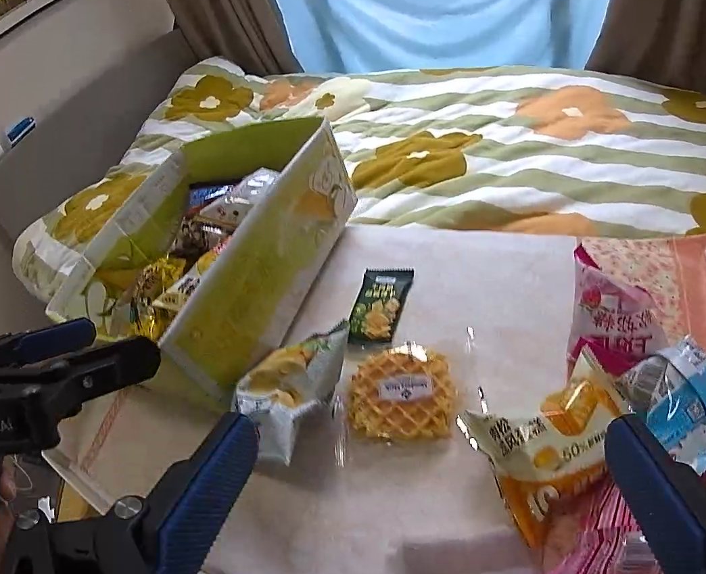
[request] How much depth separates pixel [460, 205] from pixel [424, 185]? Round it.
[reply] About 0.11 m
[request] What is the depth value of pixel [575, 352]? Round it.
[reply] About 0.29 m
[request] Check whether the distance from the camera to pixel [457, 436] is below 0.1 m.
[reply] No
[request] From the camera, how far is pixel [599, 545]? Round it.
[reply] About 0.17 m
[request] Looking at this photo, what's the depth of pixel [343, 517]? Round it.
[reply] About 0.28 m
